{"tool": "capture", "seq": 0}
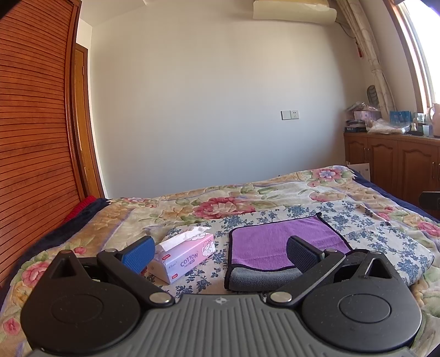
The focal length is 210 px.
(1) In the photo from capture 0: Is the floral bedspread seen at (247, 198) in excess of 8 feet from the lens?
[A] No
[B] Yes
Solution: A
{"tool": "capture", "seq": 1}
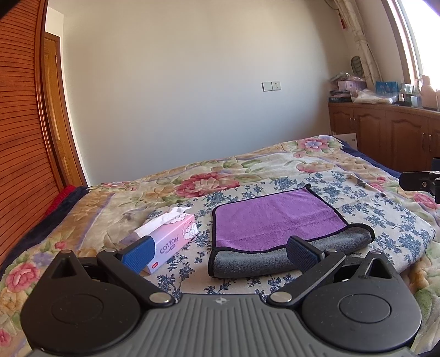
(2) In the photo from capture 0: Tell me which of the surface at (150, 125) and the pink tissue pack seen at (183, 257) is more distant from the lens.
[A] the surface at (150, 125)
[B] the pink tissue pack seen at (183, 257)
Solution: A
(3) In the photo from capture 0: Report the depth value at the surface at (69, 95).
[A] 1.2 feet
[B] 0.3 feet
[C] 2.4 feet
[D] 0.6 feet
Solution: C
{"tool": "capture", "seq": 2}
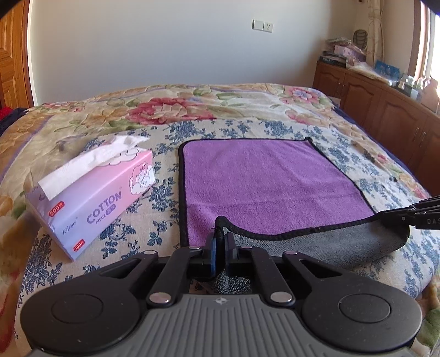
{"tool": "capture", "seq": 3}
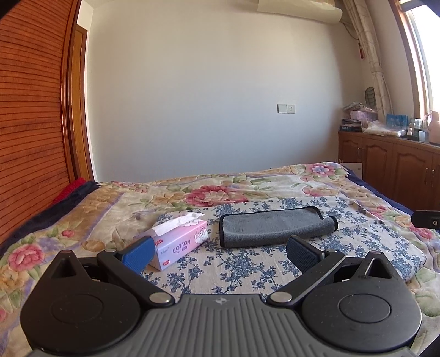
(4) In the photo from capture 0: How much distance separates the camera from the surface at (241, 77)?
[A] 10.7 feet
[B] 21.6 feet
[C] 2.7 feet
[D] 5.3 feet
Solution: D
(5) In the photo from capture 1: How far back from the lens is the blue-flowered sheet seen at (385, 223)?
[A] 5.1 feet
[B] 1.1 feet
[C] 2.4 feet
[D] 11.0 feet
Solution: B
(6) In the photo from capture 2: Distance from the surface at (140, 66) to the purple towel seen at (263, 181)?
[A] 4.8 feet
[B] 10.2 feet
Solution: A
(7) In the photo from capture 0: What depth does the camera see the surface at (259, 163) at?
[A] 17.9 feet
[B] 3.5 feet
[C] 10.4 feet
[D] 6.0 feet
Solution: D
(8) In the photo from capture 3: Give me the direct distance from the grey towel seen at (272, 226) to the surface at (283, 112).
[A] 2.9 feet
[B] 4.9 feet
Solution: B
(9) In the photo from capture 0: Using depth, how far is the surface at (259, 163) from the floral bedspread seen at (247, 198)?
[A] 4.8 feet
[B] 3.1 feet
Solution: B
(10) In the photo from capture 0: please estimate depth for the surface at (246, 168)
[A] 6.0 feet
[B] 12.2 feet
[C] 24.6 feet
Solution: A
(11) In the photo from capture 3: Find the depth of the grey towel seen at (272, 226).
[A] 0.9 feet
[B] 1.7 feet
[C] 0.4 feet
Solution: B
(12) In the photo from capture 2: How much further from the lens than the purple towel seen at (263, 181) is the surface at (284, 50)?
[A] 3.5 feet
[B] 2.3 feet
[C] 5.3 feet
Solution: A
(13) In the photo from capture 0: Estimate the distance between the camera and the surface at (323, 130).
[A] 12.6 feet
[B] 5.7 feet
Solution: B
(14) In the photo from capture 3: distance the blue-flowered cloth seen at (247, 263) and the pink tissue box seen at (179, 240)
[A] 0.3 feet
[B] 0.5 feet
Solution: B
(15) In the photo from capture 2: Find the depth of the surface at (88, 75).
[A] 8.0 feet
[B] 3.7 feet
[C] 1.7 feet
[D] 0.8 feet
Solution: B
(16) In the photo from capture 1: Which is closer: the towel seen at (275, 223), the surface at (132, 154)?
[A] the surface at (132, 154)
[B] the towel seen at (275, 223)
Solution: B
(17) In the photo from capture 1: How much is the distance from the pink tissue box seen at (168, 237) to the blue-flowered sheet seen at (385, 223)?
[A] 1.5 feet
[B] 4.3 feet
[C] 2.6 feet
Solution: A
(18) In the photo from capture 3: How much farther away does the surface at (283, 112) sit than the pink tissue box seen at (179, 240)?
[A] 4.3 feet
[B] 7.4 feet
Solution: A
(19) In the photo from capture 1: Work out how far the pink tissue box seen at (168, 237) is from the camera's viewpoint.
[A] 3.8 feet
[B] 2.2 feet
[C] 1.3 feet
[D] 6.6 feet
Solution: C
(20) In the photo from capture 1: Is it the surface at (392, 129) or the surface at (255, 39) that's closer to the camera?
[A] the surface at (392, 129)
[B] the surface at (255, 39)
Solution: A
